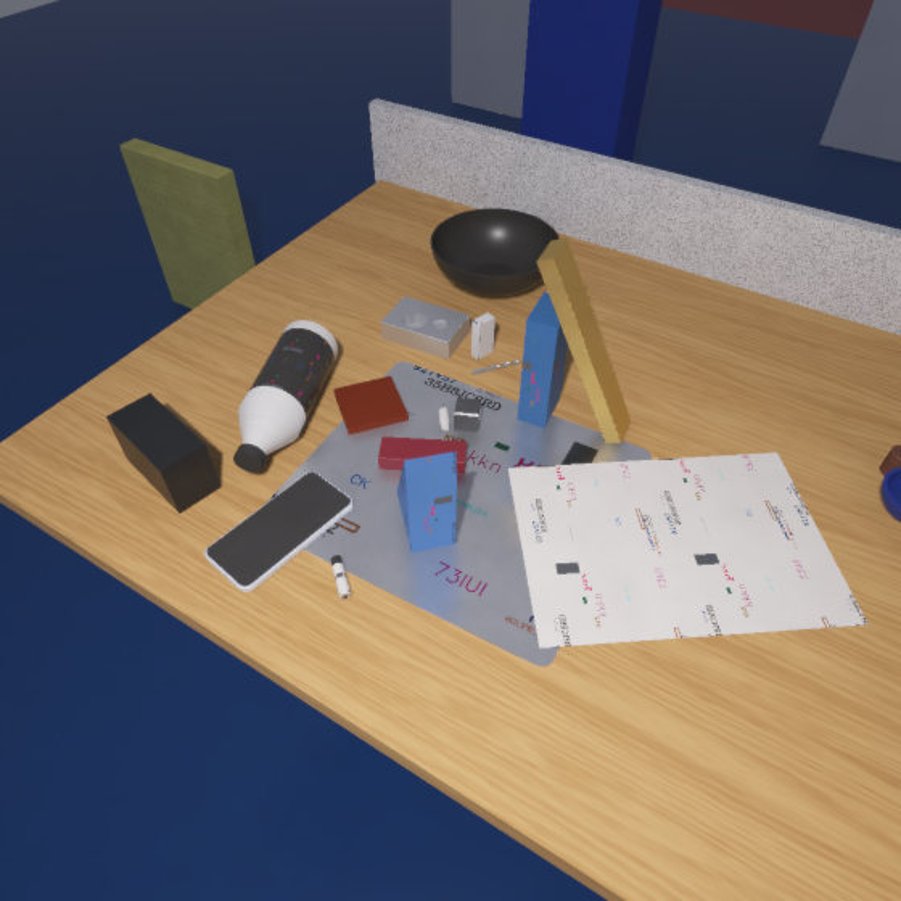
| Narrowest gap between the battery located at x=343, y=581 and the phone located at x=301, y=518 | 32 mm |
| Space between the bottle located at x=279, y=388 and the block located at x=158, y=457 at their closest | 20 mm |
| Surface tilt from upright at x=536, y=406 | 0° |
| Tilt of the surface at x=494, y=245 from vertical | 48° |
